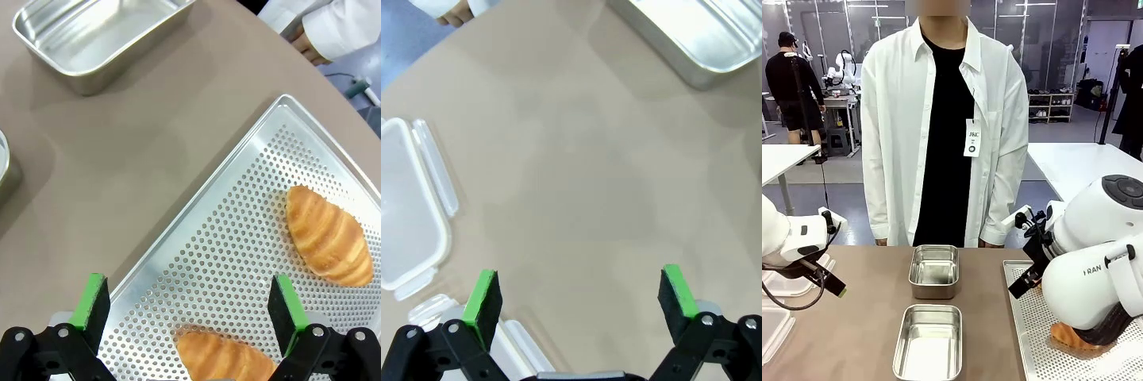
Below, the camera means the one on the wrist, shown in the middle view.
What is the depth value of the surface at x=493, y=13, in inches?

12.0 in

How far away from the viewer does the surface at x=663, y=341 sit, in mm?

231 mm

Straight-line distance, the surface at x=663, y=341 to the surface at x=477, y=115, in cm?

29.0 cm

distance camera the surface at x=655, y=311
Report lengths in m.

0.236 m

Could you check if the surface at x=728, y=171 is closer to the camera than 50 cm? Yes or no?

Yes

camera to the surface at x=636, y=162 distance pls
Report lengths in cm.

25.6 cm

